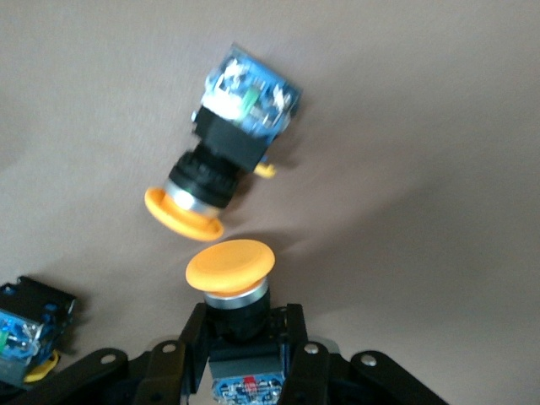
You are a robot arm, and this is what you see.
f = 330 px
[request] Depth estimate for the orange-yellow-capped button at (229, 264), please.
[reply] 143 mm
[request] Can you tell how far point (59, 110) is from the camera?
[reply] 159 mm
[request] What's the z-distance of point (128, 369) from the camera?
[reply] 111 mm
